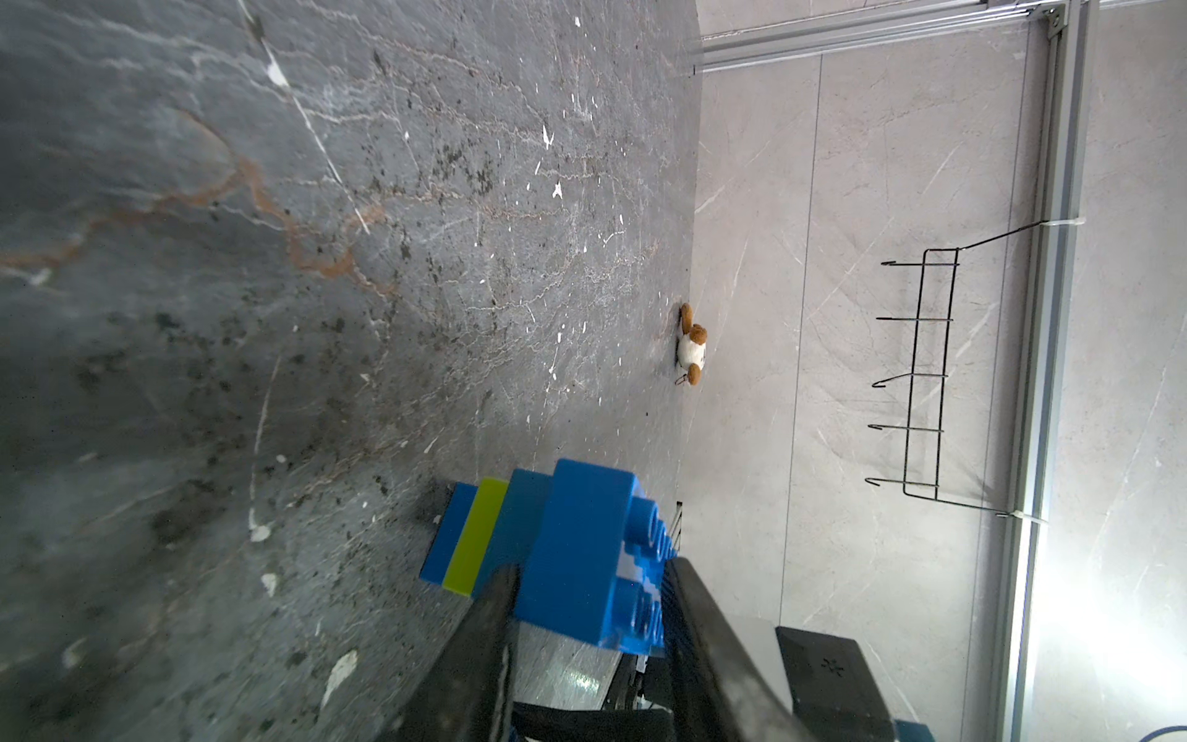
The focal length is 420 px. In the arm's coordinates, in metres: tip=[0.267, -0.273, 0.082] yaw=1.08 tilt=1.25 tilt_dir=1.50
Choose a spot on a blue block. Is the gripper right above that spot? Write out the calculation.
Blue block: at (570, 553)
Going straight down, the gripper lands at: (592, 589)
Offset right in the picture ≈ 0.000 m
Offset up in the picture ≈ 0.006 m
Picture right, in the arm's axes = (cos(yaw), sin(yaw)) = (cos(1.08), sin(1.08)) = (0.471, 0.882)
Picture up, in the arm's axes = (-sin(yaw), cos(yaw)) = (-0.882, 0.471)
Move = offset right × picture right + offset up × picture up = 0.000 × (0.471, 0.882) + 0.006 × (-0.882, 0.471) = (-0.005, 0.003) m
Goal = tip + move = (0.267, -0.273) + (-0.005, 0.003) = (0.262, -0.270) m
Length of the move = √((-0.005)² + 0.003²) = 0.006 m
Lined up (within 0.02 m)? 0.006 < 0.02, so yes
